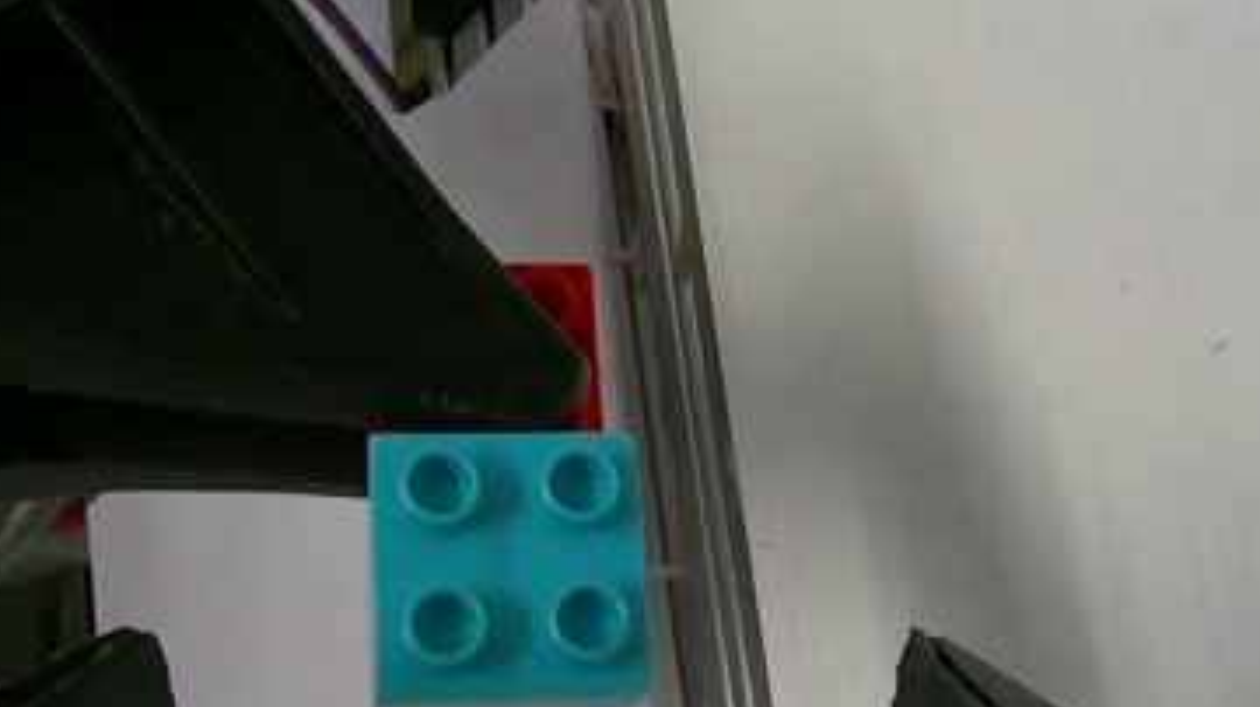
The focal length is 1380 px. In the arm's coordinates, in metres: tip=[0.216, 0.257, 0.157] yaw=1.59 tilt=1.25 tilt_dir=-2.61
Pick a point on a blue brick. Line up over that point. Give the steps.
Blue brick: at (505, 533)
Where the gripper would land: (531, 670)
Gap right in the picture ≈ -0.006 m
Gap up in the picture ≈ 0.015 m
Picture right, in the arm's axes = (cos(yaw), sin(yaw)) = (cos(1.59), sin(1.59)) = (-0.019, 1.000)
Picture up, in the arm's axes = (-sin(yaw), cos(yaw)) = (-1.000, -0.019)
Move = gap right * picture right + gap up * picture up = -0.006 * (-0.019, 1.000) + 0.015 * (-1.000, -0.019) = (-0.015, -0.006) m
Target = tip + move = (0.216, 0.257) + (-0.015, -0.006) = (0.201, 0.251) m
Distance to move = sqrt((-0.015)^2 + (-0.006)^2) = 0.016 m
Lined up before the move (within 0.02 m)? 0.016 < 0.02, so yes
